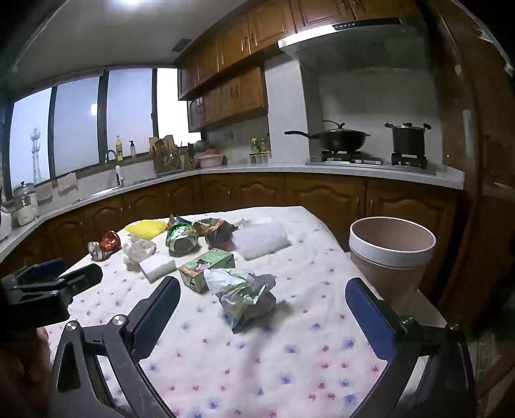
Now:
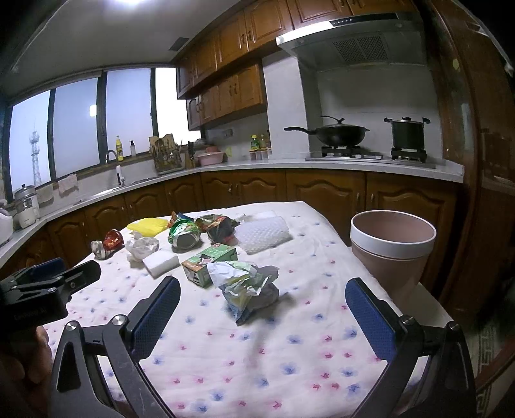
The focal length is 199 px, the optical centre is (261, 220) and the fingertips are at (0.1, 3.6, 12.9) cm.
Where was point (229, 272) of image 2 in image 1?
[225, 280]
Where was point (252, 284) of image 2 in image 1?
[249, 293]
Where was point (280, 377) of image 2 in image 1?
[276, 387]
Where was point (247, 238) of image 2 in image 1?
[245, 244]
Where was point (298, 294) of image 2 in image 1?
[295, 302]
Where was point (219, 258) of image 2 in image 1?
[216, 263]
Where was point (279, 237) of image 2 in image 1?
[277, 243]
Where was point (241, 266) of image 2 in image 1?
[238, 274]
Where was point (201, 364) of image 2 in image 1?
[196, 372]
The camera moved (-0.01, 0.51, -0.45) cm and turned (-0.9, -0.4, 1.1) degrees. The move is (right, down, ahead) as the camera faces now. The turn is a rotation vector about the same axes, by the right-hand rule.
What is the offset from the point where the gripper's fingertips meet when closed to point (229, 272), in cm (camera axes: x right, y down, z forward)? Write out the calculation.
Same point in image 1: (225, 280)
Lens distortion: small
Without the rotation = (225, 280) rotated by (0.9, 0.4, -1.1) degrees = (228, 277)
Parallax in y = 277 − 272 = 5 px, too small to triangulate
Depth ≈ 21.6 cm
Right of the camera ≈ -3.6 cm
Down from the camera ≈ 5.9 cm
From the fingertips = (right, down, depth) − fingertips = (-3.6, 5.9, 21.6) − (0.1, 3.6, 12.9) = (-3.7, 2.3, 8.7) cm
Between the fingers? no
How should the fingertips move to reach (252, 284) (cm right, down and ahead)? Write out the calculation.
Same point in image 1: (249, 293)
Lens distortion: small
Without the rotation = (249, 293) rotated by (0.9, 0.4, -1.1) degrees = (252, 290)
Parallax in y = 290 − 284 = 6 px, too small to triangulate
Depth ≈ 20.8 cm
Right of the camera ≈ -1.0 cm
Down from the camera ≈ 7.0 cm
From the fingertips = (right, down, depth) − fingertips = (-1.0, 7.0, 20.8) − (0.1, 3.6, 12.9) = (-1.1, 3.4, 7.9) cm
Between the fingers? no
